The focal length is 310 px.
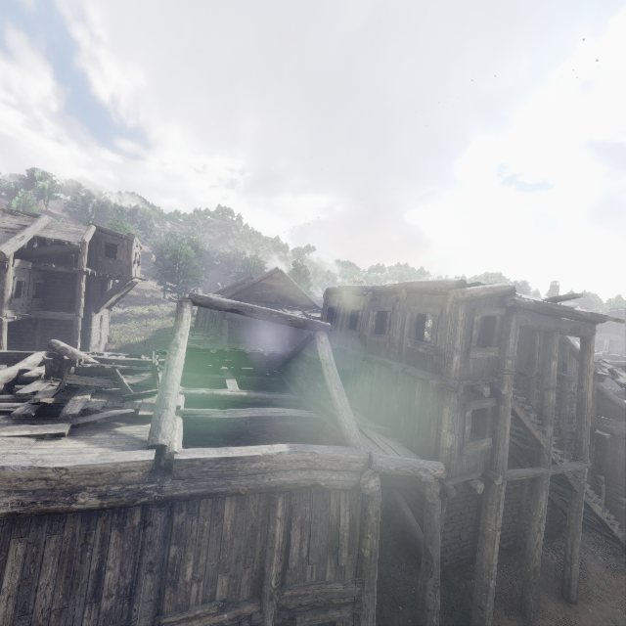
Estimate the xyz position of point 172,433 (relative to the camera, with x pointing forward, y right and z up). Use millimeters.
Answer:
(6875, -3083, -2653)

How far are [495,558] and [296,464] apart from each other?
25.3 ft

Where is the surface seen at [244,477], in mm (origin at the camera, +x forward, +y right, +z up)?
(6418, -1414, -3379)

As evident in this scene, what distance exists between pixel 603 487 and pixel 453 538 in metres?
6.22

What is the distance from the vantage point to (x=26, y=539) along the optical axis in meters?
5.19

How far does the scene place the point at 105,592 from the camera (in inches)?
219

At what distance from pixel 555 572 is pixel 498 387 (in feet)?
32.1

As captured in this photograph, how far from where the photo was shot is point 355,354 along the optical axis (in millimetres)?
13523

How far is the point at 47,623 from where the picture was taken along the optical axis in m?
5.27

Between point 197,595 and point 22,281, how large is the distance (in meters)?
18.8

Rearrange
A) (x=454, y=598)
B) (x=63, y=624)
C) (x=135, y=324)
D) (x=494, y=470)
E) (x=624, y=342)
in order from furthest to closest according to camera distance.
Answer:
(x=624, y=342) > (x=135, y=324) > (x=454, y=598) > (x=494, y=470) > (x=63, y=624)

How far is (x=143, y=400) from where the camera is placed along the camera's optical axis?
8.42 metres

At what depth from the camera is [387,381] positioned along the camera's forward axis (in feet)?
37.7

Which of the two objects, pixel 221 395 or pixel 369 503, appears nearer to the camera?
pixel 369 503

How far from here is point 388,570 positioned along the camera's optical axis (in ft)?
37.0

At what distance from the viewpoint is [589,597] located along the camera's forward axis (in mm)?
11922

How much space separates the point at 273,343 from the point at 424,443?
16.7 meters

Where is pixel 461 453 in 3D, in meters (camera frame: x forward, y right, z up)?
(9.19, 4.35, -4.12)

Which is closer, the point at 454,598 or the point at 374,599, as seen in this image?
the point at 374,599

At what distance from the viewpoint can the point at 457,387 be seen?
8.66 metres

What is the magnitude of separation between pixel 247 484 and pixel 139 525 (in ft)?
6.62

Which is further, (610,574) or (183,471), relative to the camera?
(610,574)

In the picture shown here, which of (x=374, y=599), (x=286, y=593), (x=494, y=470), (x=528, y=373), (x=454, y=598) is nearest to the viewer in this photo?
(x=286, y=593)
